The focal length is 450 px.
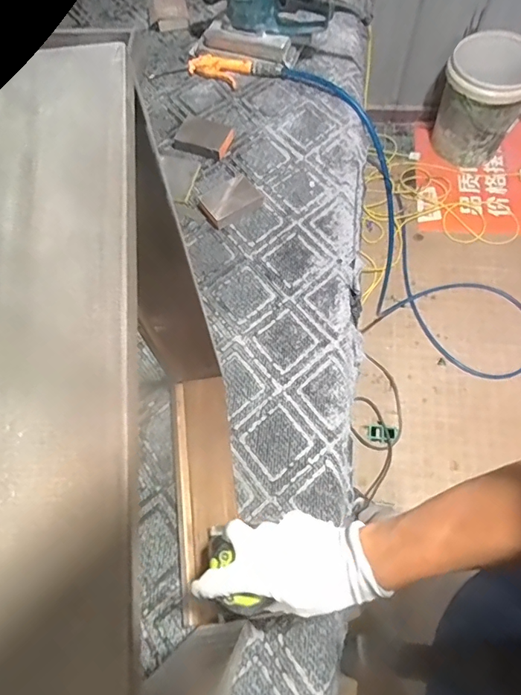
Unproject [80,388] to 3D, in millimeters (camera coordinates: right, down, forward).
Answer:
(-65, 15, 161)

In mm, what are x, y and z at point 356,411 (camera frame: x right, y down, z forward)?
(314, 210, 1462)

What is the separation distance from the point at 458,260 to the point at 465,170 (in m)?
0.450

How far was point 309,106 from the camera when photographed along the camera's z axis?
0.952 m

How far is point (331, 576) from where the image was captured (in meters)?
0.430

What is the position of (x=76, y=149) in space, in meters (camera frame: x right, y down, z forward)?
(-0.086, -0.093, 0.210)

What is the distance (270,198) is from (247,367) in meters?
0.347

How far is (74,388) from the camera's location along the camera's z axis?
16.1 centimetres

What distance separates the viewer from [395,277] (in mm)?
1661

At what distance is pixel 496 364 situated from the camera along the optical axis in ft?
4.992

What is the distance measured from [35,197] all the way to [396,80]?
208.1 centimetres

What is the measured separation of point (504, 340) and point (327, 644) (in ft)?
4.273

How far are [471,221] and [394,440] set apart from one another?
944 millimetres

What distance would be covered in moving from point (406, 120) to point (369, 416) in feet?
4.436

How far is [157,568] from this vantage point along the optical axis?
59.1cm

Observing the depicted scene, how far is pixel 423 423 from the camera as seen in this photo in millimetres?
1436

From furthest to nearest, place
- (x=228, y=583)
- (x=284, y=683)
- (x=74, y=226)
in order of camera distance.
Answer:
1. (x=284, y=683)
2. (x=228, y=583)
3. (x=74, y=226)

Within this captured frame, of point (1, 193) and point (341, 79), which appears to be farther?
point (341, 79)

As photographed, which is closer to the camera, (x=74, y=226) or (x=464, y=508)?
(x=74, y=226)

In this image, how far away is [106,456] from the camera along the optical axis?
150mm

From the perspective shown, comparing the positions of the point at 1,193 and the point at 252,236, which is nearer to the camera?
the point at 1,193

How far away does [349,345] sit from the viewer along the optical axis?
0.730 meters

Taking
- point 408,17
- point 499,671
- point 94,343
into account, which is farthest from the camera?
point 408,17
